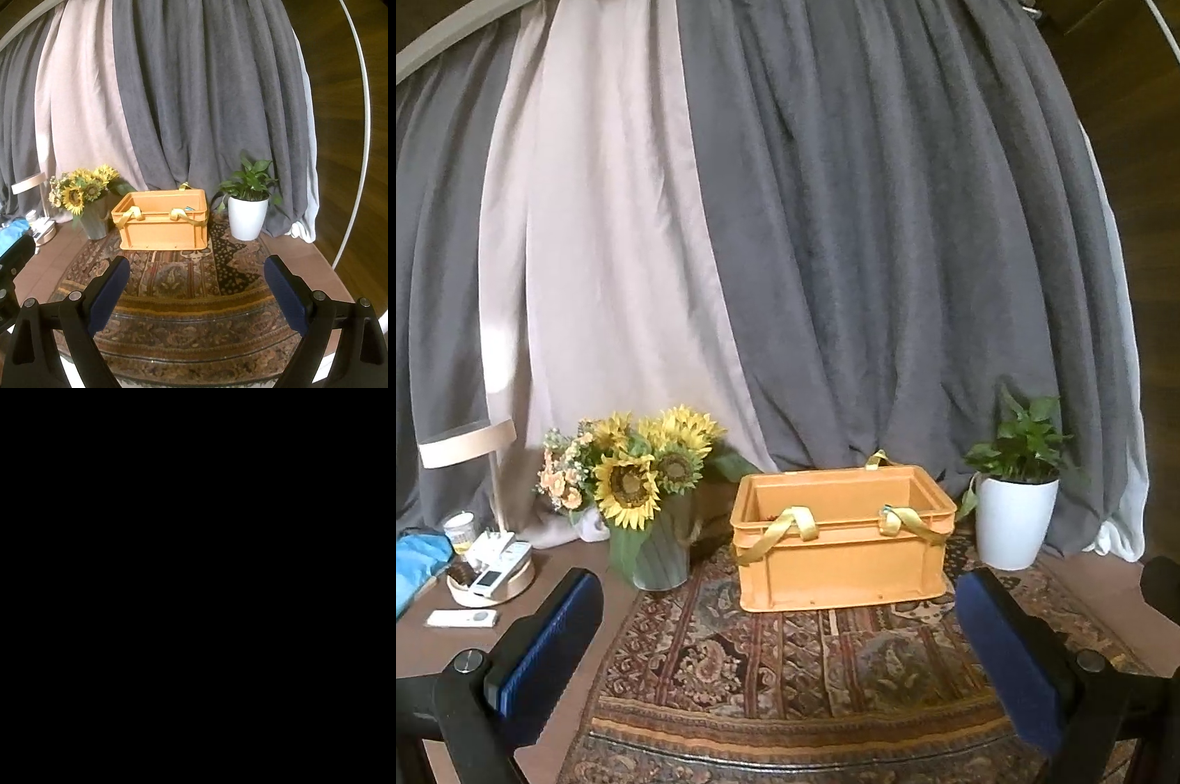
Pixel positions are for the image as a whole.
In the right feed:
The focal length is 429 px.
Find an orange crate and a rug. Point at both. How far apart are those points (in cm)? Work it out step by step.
Orange crate: pixel (844, 544), depth ≈ 53.1 cm
Rug: pixel (785, 678), depth ≈ 43.6 cm
Gap in the image plane ≈ 15.9 cm
Depth gap = 53.1 − 43.6 = 9.5 cm
Distance = √(gap in the image plane² + depth gap²) = √(15.9² + 9.5²) = 18.5 cm
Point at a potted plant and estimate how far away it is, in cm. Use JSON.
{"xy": [1018, 521], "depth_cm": 56.1}
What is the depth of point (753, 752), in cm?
33.7
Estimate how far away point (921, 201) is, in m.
0.547
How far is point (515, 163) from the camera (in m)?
0.556
